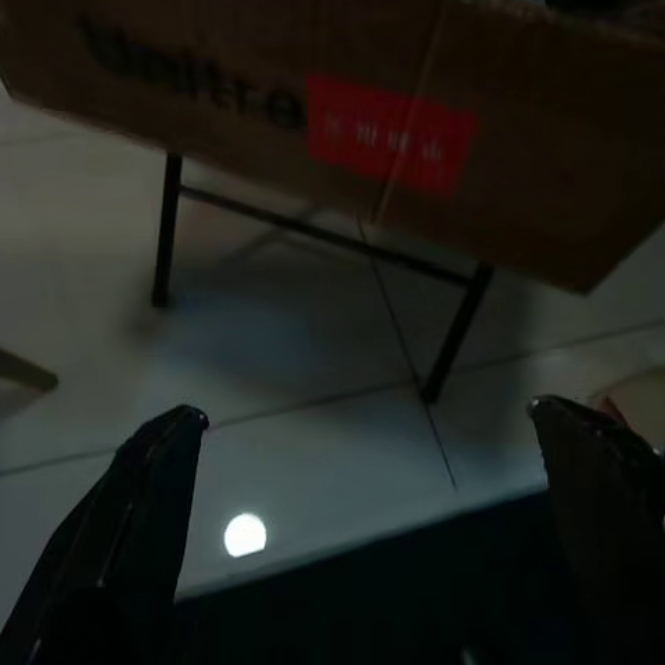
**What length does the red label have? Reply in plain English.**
Measured along its longest side, the red label is about 10.2 centimetres.

